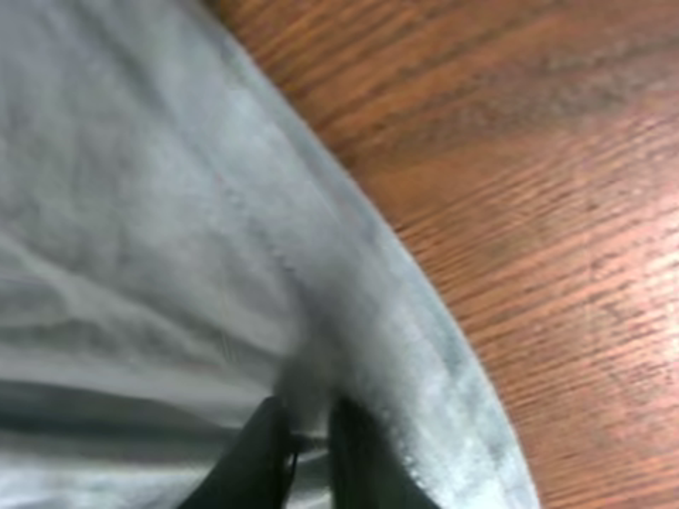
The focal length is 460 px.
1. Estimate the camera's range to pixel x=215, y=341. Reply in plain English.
I'd say 9.5cm.
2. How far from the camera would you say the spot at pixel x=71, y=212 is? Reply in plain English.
9.0cm from the camera.
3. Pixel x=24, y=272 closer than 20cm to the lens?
Yes
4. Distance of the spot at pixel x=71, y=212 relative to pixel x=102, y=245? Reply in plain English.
About 0.9cm apart.
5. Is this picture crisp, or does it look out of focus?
Somewhat blurry
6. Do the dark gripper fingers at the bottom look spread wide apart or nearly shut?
Nearly closed
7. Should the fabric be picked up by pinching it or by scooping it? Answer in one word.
Pinching
